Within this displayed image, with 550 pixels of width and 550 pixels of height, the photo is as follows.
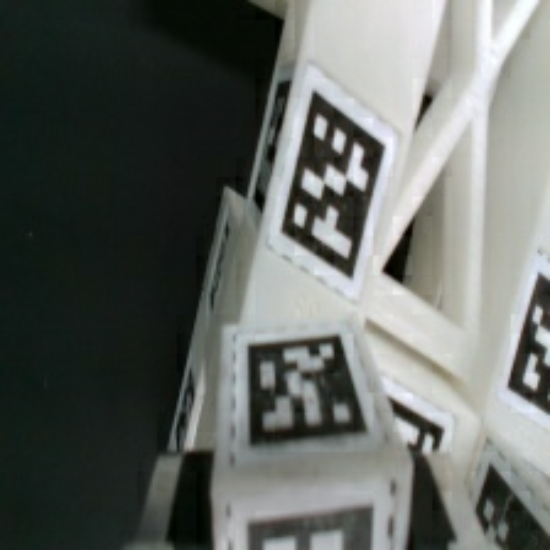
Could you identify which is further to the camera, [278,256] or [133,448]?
[133,448]

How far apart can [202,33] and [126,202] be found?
56mm

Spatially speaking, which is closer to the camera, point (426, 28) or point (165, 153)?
point (426, 28)

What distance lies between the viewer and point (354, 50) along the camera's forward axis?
0.10 metres

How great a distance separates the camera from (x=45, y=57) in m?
0.17

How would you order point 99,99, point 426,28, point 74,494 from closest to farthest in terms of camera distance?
1. point 426,28
2. point 99,99
3. point 74,494

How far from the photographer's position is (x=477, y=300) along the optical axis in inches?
4.94

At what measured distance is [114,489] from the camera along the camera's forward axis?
197 mm

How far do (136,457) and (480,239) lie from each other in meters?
0.17

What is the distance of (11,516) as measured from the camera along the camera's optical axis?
18.8cm

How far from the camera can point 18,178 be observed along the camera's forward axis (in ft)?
0.55

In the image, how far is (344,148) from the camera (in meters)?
0.10

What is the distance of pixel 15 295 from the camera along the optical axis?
17.5 centimetres

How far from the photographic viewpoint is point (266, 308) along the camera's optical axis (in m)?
0.10

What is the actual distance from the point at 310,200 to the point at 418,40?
0.04 meters

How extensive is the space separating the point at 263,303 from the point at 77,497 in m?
0.15

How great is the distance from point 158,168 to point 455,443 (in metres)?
0.14

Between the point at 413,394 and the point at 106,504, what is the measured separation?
0.16 m

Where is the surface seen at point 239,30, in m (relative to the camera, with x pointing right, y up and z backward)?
(-0.018, 0.062, -0.178)

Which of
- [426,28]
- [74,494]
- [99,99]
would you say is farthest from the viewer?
[74,494]

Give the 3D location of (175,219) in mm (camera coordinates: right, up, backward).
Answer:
(-49, 14, -184)

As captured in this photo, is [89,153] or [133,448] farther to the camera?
[133,448]

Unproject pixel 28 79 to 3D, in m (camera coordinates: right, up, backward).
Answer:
(-0.106, 0.045, -0.164)
